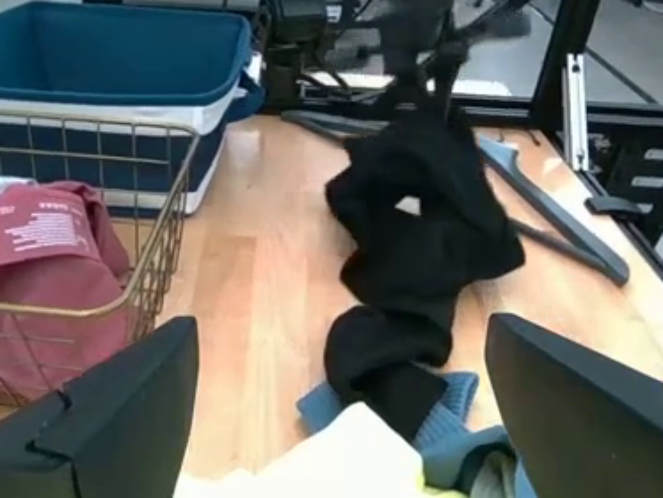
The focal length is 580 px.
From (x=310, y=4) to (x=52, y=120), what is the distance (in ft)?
1.253

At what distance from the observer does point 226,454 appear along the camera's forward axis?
350 millimetres

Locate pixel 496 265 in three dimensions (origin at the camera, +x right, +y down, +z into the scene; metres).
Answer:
(0.136, 0.014, 0.492)

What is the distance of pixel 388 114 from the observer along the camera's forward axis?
78.0cm

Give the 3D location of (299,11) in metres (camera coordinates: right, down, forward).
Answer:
(-0.040, -0.290, 0.693)

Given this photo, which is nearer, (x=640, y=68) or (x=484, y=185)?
(x=484, y=185)

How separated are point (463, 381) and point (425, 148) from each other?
197mm

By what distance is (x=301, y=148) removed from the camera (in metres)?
0.696

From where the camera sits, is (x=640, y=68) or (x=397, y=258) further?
(x=640, y=68)

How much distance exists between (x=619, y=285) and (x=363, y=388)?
28.9 centimetres

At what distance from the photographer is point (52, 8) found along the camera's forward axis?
2.143ft

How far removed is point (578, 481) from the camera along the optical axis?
83 mm

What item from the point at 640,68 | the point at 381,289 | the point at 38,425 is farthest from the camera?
the point at 640,68

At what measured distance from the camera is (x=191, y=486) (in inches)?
8.48

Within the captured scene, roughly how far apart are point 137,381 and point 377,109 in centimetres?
73.2

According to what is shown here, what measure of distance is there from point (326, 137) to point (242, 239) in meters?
0.244

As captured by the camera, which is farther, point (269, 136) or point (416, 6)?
point (269, 136)

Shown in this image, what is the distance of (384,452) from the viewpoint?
0.881 ft

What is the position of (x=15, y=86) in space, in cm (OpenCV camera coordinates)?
(-36.0, -18.5, 62.0)

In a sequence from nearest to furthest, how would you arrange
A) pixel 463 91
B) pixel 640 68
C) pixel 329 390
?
pixel 329 390 < pixel 463 91 < pixel 640 68

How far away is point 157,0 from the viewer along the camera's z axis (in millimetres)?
974

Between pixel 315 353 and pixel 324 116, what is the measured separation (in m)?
0.412

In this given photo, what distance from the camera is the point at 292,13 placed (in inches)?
27.17
